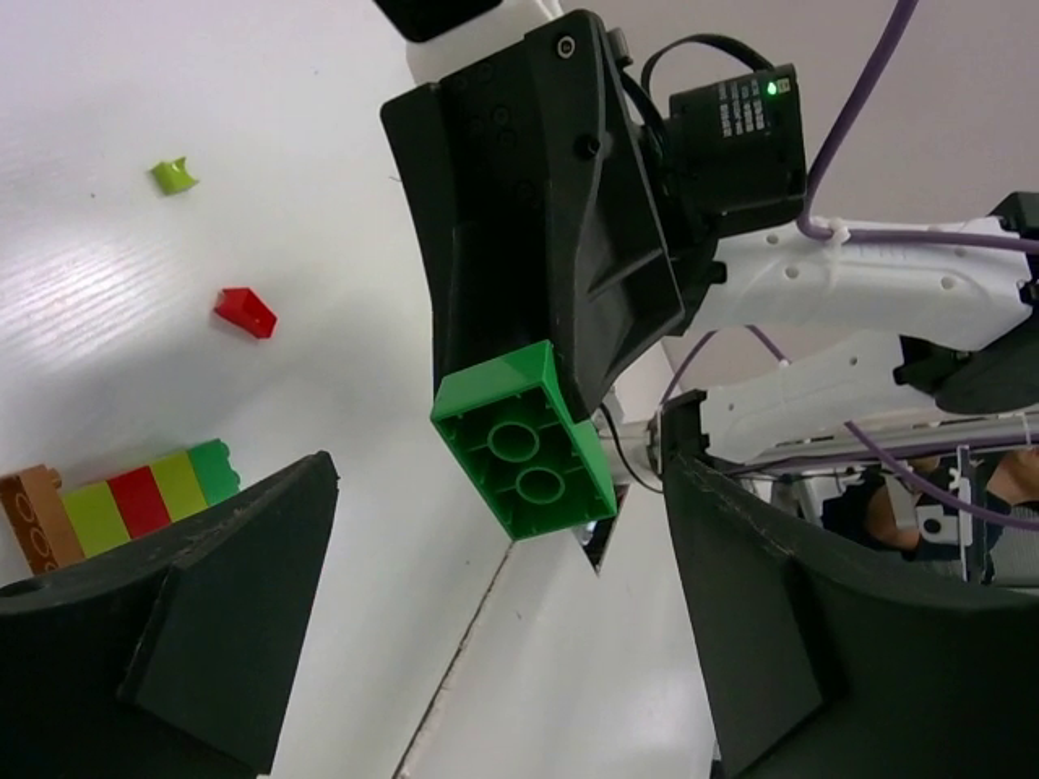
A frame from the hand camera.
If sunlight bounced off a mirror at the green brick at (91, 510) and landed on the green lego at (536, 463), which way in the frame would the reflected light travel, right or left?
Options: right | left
right
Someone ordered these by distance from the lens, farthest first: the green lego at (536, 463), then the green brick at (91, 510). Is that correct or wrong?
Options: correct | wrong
wrong
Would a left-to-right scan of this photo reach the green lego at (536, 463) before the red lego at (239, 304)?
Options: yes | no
no
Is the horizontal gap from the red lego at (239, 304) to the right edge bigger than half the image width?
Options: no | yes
yes
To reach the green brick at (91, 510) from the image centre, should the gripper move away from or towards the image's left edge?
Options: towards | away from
towards
